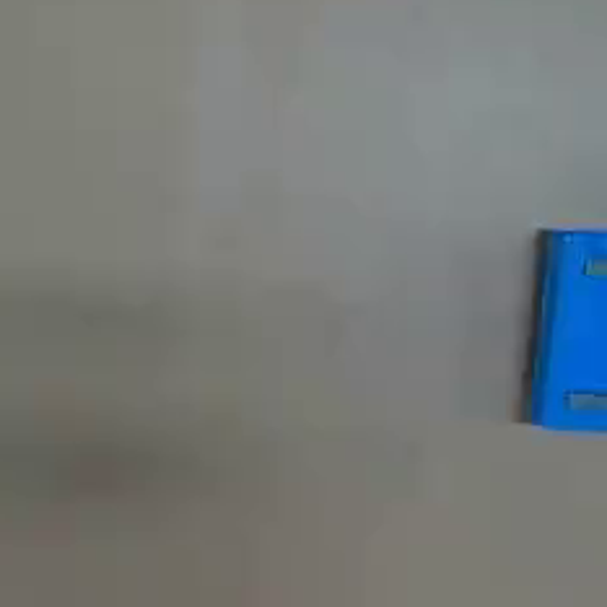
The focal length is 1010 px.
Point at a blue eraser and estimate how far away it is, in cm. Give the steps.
Location: (595, 328)
Opposite edges: (583, 433), (597, 228)
Size in the image = sqrt((597 - 583)^2 + (433 - 228)^2) = 205 px
True size ≈ 11.1 cm
Distance from the camera = focal length * true size / size in the image = 1010 * 11.1 / 205 = 54.7 cm
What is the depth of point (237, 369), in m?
0.581
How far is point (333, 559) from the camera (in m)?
0.594
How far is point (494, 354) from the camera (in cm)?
57.5
